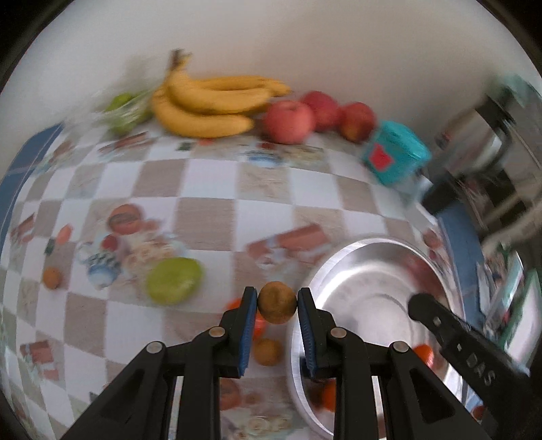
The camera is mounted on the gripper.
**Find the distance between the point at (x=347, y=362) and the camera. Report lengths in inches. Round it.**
It's about 2 in away.

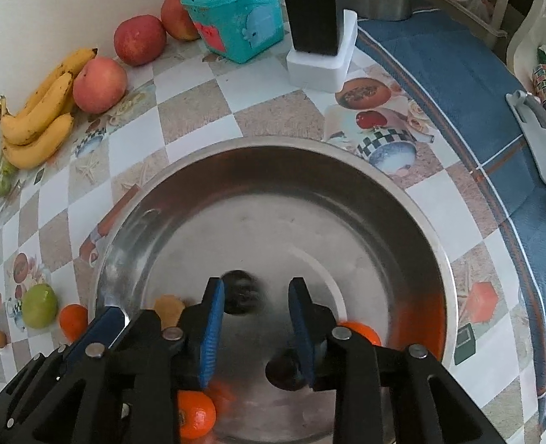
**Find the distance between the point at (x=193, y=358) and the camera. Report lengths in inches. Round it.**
It's about 3 in away.

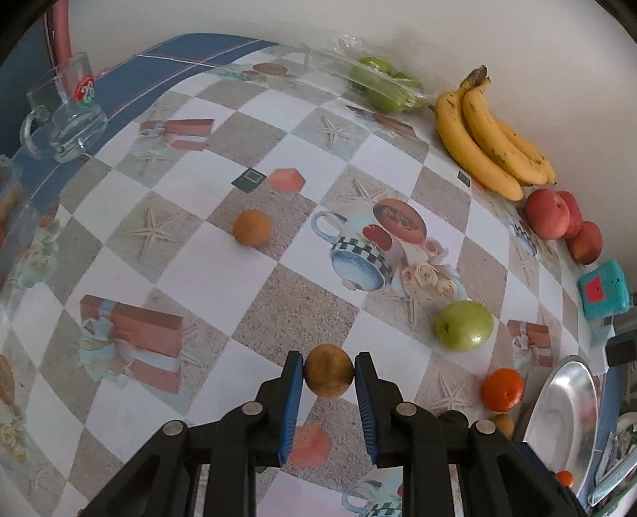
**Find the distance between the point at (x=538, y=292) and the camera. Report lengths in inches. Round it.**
It's about 9 in away.

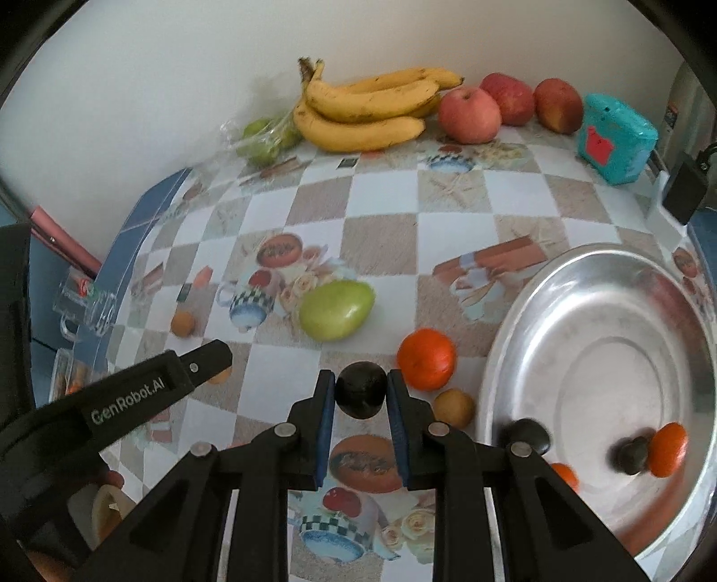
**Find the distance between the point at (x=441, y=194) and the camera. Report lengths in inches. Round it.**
It's about 9 in away.

